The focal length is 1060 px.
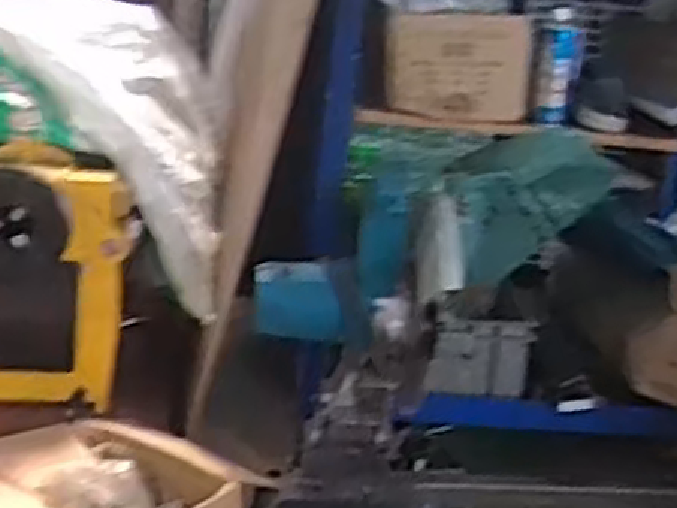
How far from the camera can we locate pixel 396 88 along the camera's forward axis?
160.6 cm

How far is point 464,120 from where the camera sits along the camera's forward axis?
5.414 feet

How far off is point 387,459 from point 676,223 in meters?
0.958

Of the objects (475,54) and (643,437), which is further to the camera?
(643,437)

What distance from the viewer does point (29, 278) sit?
158.4cm

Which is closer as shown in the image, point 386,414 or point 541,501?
point 386,414

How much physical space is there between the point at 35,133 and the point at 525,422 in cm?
93.4

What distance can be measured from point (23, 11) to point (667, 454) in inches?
53.04

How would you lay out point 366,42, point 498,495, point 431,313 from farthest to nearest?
point 498,495
point 366,42
point 431,313

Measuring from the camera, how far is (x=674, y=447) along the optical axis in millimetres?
1885

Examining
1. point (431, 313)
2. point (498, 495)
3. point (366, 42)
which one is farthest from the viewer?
point (498, 495)

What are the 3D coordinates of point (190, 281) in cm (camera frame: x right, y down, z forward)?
(-24.1, 4.4, 174.8)

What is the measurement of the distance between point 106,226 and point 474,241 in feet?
1.972

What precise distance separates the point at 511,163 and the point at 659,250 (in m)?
0.758

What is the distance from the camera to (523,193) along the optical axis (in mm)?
1721

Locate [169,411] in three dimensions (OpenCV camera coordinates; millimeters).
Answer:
(-317, 295, 2033)

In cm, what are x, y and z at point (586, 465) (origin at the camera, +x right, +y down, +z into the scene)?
(41.8, 35.5, 180.3)

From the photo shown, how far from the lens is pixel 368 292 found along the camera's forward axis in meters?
1.443

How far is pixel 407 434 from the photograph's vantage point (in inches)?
69.29

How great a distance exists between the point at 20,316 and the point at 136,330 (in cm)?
41.8

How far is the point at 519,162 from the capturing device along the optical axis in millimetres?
1701

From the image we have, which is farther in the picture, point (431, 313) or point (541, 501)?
point (541, 501)

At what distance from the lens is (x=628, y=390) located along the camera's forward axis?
6.250 feet
